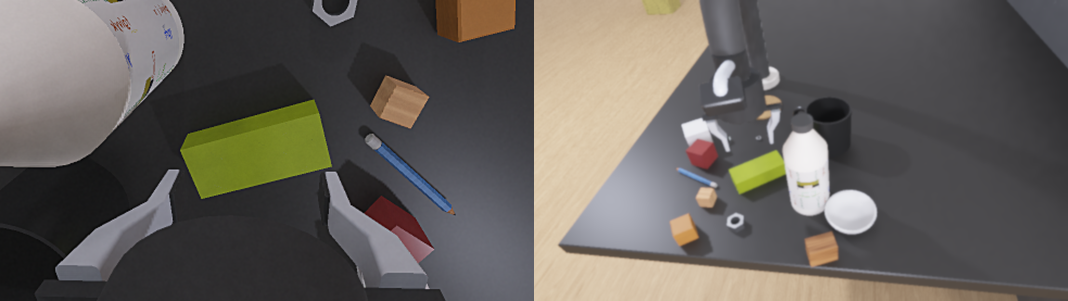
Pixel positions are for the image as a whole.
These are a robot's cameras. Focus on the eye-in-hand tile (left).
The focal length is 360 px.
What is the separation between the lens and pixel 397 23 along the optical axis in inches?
9.23

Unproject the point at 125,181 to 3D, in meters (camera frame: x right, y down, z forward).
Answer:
(-0.114, 0.025, 0.288)

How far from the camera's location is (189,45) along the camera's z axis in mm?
240

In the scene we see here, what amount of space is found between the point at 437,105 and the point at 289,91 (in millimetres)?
107

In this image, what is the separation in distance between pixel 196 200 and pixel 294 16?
0.532ft

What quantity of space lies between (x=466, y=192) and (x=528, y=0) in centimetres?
14.4

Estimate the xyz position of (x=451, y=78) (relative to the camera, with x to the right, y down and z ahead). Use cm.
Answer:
(12.9, -5.0, 25.1)

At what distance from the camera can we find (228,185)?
25.7 cm

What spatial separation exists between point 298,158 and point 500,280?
24.2 cm

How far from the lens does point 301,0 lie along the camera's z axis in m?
0.228

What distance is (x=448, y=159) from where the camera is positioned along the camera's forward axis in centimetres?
27.9

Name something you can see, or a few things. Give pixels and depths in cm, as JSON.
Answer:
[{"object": "pencil", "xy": [408, 173], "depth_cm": 27.6}, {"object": "nut", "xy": [347, 5], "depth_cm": 21.9}, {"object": "bottle", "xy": [34, 73], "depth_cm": 10.6}, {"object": "block", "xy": [256, 150], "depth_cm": 24.5}, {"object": "cube", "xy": [477, 5], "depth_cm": 20.0}]

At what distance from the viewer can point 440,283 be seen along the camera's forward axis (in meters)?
0.337

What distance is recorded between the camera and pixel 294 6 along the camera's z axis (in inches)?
9.05

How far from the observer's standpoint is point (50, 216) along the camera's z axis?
22.0 centimetres
